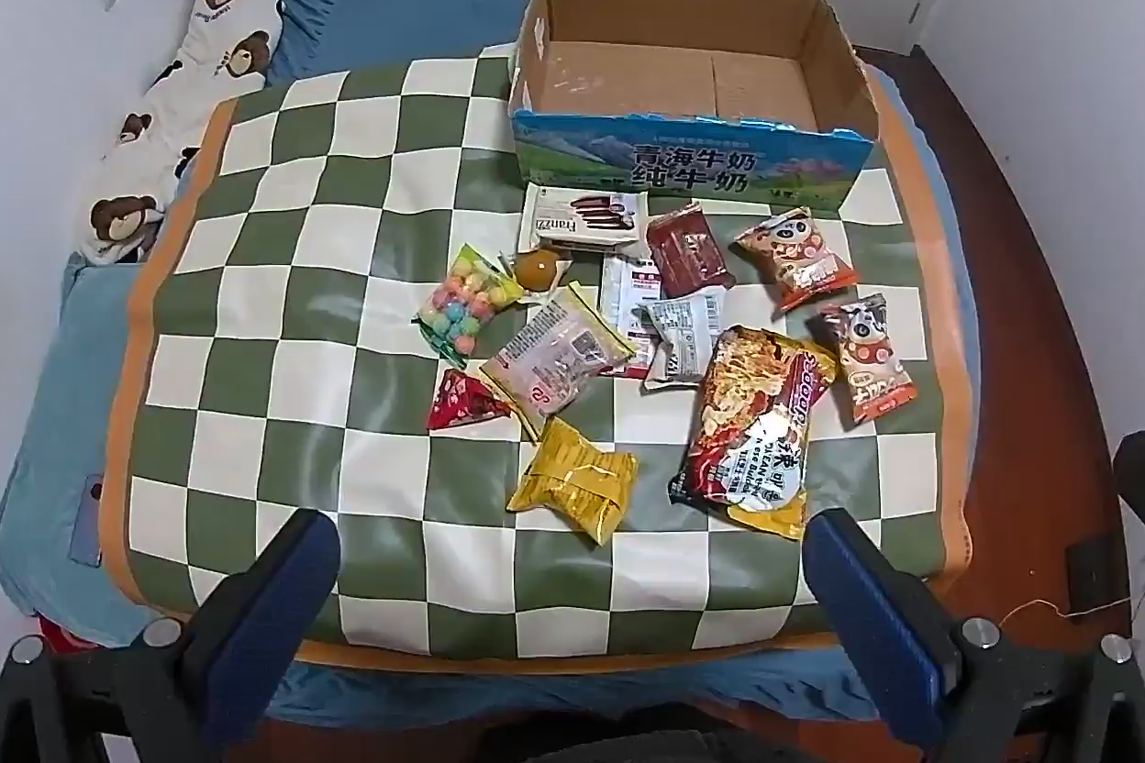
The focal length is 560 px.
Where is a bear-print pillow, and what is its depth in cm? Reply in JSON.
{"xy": [199, 93], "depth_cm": 94.5}
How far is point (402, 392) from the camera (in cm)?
37.9
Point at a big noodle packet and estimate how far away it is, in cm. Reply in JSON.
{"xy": [750, 427], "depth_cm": 35.9}
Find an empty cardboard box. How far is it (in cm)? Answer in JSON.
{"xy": [694, 157], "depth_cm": 39.6}
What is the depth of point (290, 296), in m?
0.393
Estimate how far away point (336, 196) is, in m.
0.429
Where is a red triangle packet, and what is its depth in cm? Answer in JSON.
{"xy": [461, 402], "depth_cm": 37.8}
